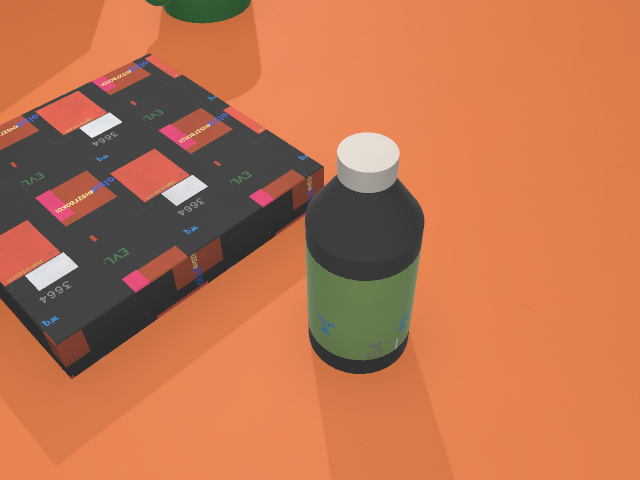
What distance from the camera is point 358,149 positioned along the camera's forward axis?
0.343 m

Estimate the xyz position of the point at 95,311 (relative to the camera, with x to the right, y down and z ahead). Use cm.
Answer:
(-13.1, 4.2, 41.5)

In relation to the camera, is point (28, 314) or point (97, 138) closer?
point (28, 314)

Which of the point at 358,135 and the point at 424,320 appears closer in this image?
the point at 358,135

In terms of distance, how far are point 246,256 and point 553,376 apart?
0.214 m

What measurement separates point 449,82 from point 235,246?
0.899 ft

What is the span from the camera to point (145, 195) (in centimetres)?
48.3

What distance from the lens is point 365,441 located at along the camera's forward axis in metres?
0.397

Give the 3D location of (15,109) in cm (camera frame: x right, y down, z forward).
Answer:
(-26.1, -11.2, 61.0)

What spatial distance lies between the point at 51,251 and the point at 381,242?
222 millimetres

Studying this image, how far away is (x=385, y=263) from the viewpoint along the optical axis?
35.5 centimetres

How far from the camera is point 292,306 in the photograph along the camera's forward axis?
0.462m

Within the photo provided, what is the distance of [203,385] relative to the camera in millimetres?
422

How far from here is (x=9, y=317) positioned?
45.8cm

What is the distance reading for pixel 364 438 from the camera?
0.398 metres

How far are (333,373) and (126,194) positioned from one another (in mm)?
187

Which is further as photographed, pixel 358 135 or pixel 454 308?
pixel 454 308
